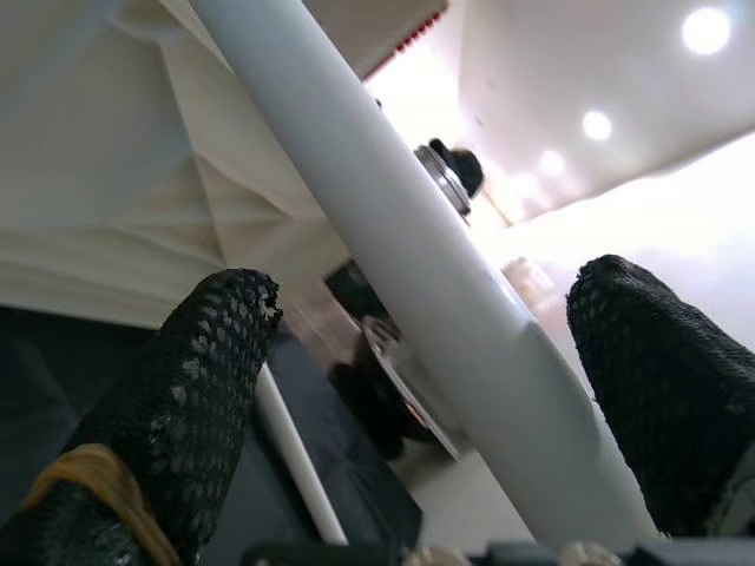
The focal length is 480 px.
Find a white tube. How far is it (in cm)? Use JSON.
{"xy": [523, 407], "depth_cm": 9.4}
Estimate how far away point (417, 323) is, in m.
0.109
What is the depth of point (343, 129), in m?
0.125
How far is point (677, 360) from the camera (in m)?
0.068
